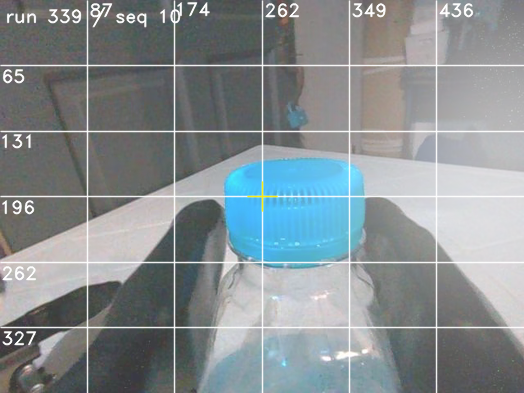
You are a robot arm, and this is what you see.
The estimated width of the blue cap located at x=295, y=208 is 3.3 centimeters.
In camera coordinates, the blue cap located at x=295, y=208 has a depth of 6.7 centimeters.
